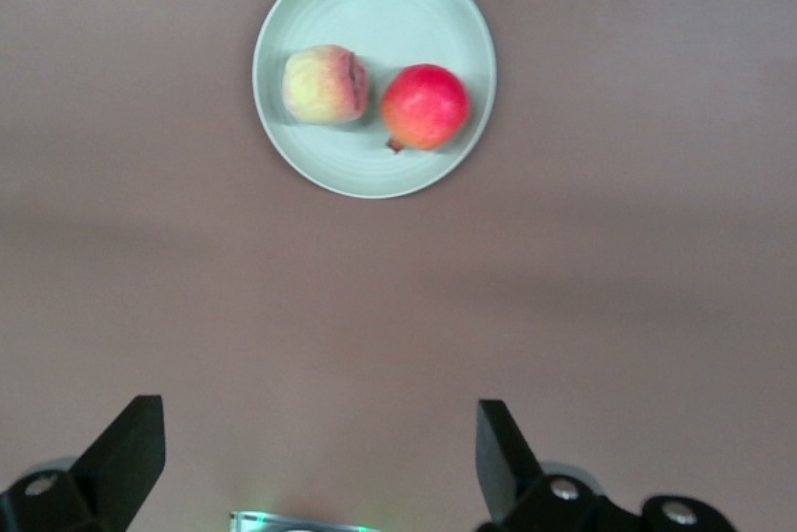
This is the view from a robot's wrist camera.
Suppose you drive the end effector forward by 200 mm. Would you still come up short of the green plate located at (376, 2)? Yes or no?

Yes

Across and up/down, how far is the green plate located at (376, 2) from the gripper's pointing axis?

Right 30 mm, then up 222 mm

